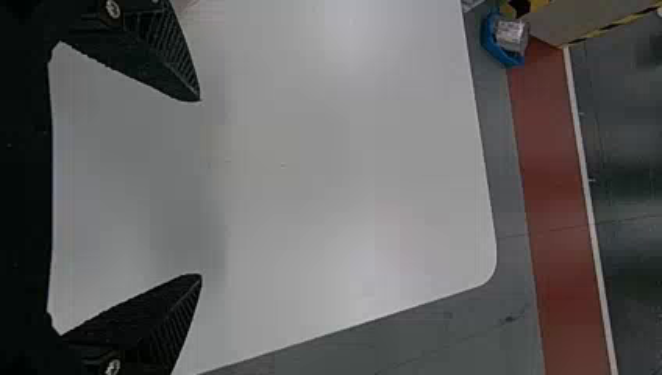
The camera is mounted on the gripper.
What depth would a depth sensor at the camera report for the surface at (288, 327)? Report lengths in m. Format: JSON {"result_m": 0.251}
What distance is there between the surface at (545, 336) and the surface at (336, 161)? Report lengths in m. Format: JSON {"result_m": 2.184}
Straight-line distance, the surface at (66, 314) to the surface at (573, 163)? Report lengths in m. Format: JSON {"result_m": 2.899}
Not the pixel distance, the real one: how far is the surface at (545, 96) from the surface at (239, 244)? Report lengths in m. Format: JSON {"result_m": 2.650}
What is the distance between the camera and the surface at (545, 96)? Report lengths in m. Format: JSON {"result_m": 2.315}
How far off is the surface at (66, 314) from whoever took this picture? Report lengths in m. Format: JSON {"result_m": 0.184}
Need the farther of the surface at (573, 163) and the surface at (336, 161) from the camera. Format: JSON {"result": "surface at (573, 163)"}
